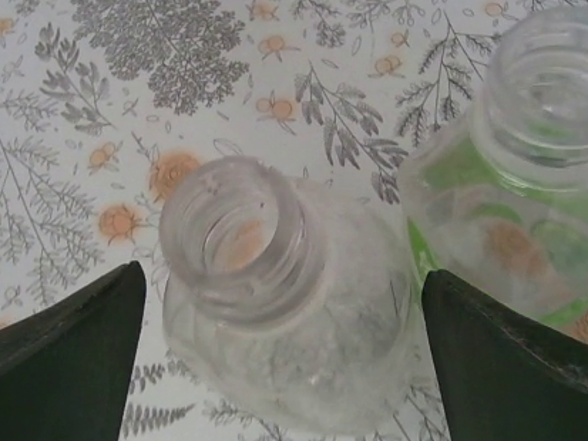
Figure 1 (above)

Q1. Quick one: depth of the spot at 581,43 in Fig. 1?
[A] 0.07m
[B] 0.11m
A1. [B]

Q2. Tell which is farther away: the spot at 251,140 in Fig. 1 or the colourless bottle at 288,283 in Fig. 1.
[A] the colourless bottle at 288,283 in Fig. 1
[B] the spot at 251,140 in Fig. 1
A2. [B]

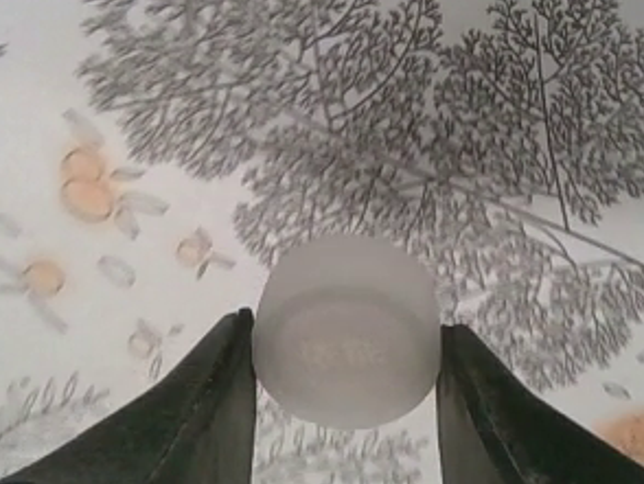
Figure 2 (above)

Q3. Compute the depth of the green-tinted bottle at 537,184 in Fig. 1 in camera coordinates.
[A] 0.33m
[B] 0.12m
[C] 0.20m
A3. [B]

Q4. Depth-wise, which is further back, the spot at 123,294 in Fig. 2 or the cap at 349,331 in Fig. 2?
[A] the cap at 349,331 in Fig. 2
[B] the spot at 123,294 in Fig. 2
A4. [B]

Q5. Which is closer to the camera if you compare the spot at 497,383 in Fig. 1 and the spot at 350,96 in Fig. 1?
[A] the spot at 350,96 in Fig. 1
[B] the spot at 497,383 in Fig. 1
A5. [B]

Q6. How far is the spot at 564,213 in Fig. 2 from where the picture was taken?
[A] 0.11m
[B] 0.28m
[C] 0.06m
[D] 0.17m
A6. [D]

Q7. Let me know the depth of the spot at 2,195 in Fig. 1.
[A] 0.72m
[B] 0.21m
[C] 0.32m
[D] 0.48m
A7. [C]

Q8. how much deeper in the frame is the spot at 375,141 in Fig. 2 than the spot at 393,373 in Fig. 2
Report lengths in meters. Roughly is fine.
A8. 0.03m

